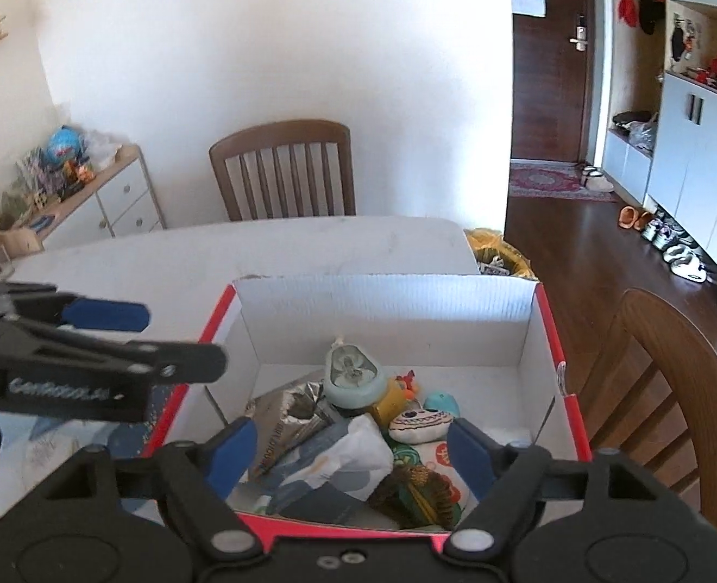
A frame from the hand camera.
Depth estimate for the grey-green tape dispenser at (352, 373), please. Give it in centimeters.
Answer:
32.6 centimeters
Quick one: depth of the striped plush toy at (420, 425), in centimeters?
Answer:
28.9 centimeters
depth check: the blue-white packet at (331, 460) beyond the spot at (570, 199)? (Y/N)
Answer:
N
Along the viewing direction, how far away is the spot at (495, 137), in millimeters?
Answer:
1220 millimeters
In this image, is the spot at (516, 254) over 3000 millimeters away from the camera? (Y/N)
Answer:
N
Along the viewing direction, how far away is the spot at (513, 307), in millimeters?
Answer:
345 millimeters
